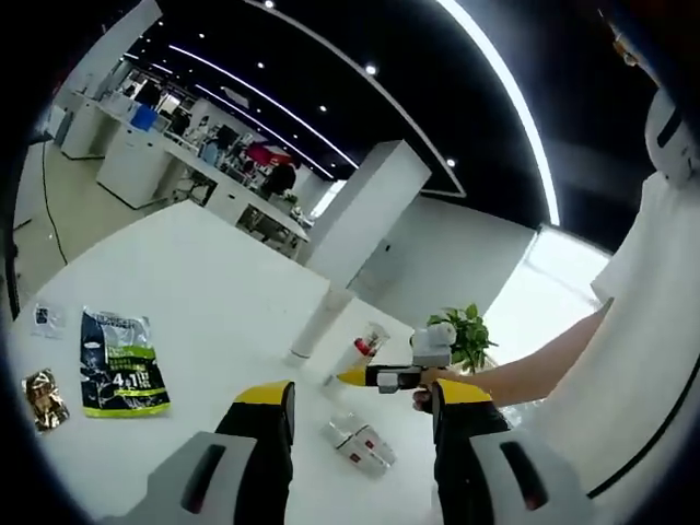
Query: how far away is the white pillar at (356, 213) from the camera in this shot
a) 2.82 m
b) 1.88 m
Result: a
Query: What depth does the camera see the point at (506, 339) at?
a) 2.08 m
b) 4.32 m
c) 1.00 m
Result: a
Query: Depth of the point at (295, 387) from the viewer?
a) 0.59 m
b) 0.99 m
c) 1.65 m
d) 0.36 m
Result: d
Query: Tell me the distance from the viewpoint to the point at (524, 160).
a) 3.64 m
b) 0.93 m
c) 1.84 m
d) 0.47 m
Result: c
